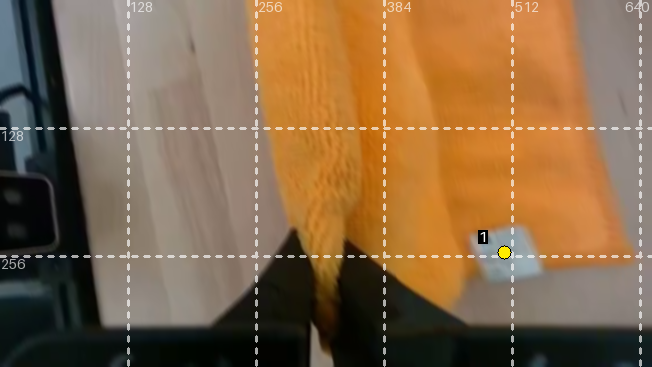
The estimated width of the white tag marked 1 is 2.4 centimeters.
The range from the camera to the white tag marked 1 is 15.7 centimeters.
